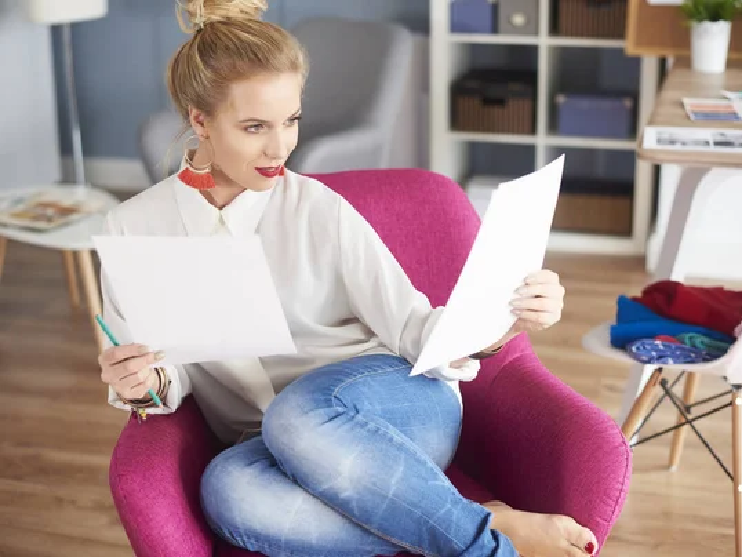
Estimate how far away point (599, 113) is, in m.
3.777
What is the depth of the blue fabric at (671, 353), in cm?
200.0
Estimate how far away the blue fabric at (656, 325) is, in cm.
207.4
